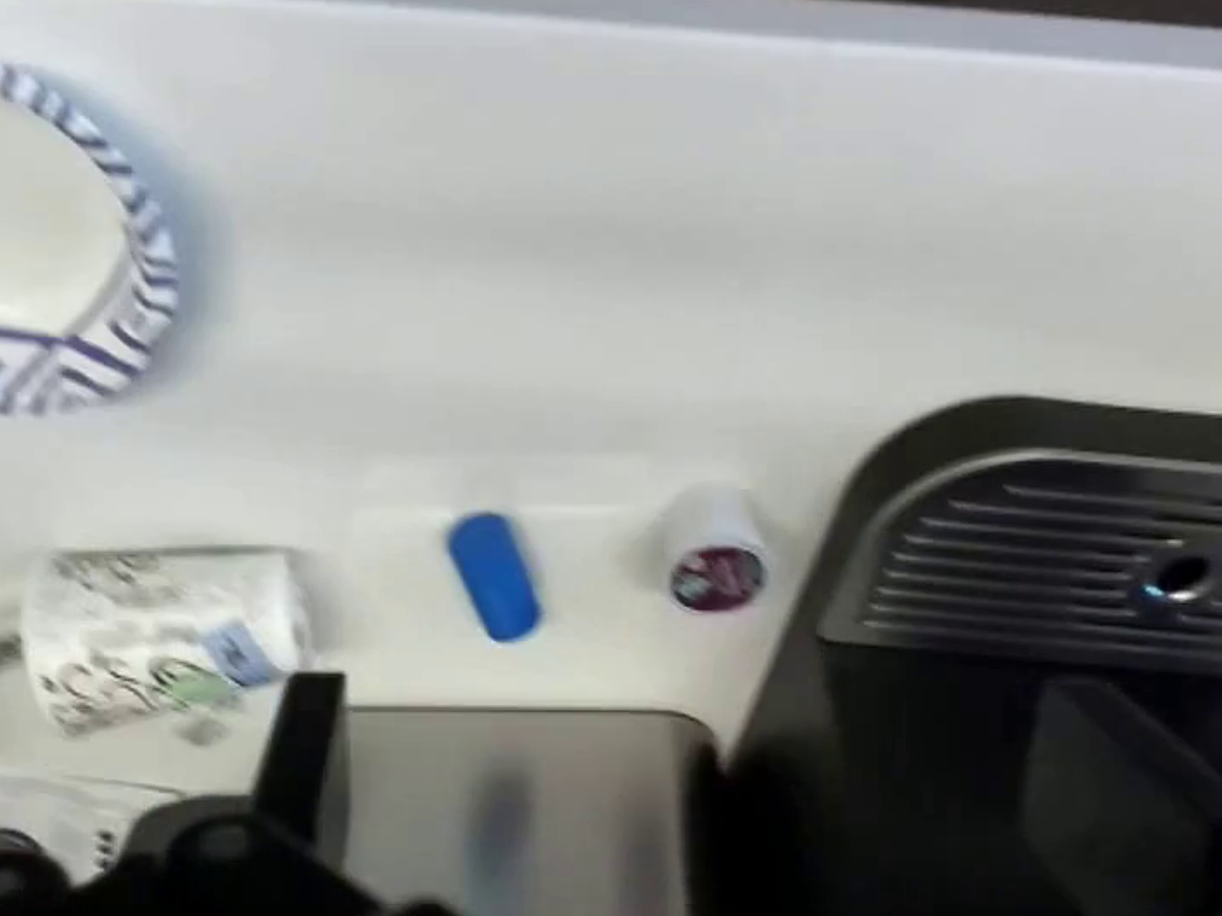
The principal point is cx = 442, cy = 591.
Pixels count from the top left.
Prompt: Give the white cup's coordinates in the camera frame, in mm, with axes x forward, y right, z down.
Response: (560, -123, 20)

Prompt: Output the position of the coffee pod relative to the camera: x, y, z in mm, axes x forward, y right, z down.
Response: (531, 114, -18)

